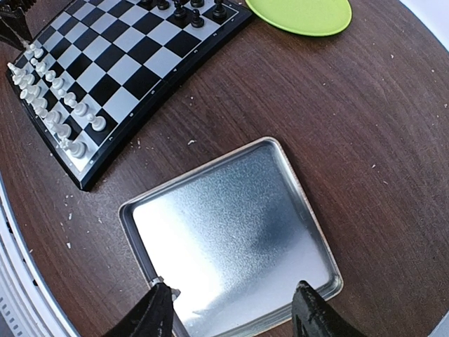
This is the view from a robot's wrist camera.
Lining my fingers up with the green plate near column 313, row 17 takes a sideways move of eleven centimetres right.
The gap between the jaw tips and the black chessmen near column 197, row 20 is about twenty-seven centimetres.
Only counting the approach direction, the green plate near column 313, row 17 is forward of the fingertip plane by twenty-five centimetres.
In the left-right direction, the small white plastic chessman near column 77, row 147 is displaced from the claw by sixteen centimetres left.
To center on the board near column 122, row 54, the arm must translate left.
